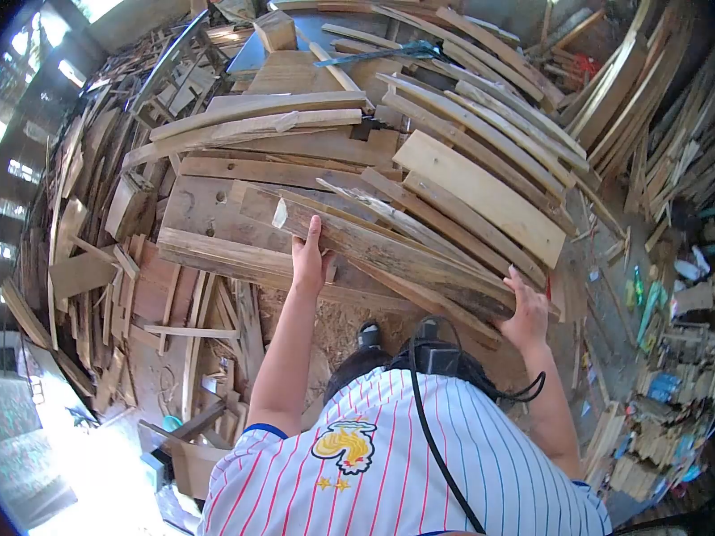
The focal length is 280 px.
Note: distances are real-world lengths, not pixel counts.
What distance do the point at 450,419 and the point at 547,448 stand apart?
0.22m

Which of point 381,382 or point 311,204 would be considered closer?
point 381,382

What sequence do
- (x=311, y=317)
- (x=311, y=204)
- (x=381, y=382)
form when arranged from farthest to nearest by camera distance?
(x=311, y=204), (x=311, y=317), (x=381, y=382)

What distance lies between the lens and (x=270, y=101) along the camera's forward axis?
63.2 centimetres

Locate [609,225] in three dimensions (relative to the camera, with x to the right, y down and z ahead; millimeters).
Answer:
(2016, -357, 1498)

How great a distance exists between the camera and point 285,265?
1.961ft

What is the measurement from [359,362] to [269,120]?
61.8cm

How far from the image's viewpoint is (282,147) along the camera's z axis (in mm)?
615

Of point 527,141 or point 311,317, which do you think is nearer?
point 311,317

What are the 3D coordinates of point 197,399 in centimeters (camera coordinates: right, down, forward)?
(-98.9, 79.9, 134.3)

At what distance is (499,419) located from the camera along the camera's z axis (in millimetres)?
284

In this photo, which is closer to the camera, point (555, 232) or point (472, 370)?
point (472, 370)

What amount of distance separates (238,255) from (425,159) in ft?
1.57

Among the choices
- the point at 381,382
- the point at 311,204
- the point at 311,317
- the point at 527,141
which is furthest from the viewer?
the point at 527,141

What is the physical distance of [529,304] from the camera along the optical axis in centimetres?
44.3

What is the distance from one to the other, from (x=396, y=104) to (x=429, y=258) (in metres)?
0.41

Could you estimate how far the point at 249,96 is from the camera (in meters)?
0.65

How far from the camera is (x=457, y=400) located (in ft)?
1.10

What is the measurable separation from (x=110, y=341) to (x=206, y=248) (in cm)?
180.8

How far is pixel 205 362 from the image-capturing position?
138.1cm

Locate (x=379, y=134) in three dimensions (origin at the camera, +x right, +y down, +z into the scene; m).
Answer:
(0.051, -0.329, 0.621)

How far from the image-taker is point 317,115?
1.915 ft

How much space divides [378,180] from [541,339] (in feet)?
1.53
